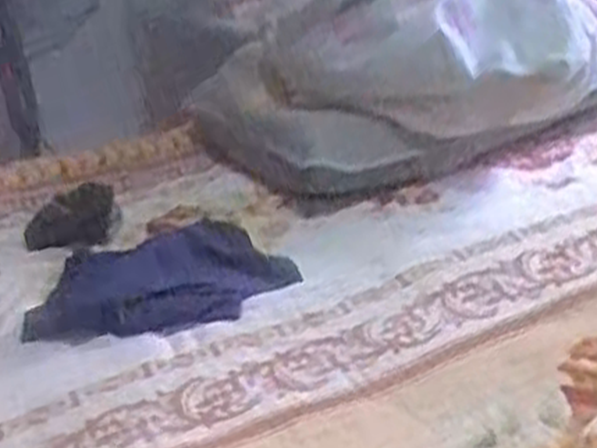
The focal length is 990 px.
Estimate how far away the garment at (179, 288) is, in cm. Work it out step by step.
Edge pixels: (22, 321), (297, 266)
True size ≈ 31.2 cm
Size in pixels = √((297 − 22)² + (321 − 266)²) = 280 px
Distance = focal length × true size / size in pixels = 990 × 31.2 / 280 = 110.3 cm
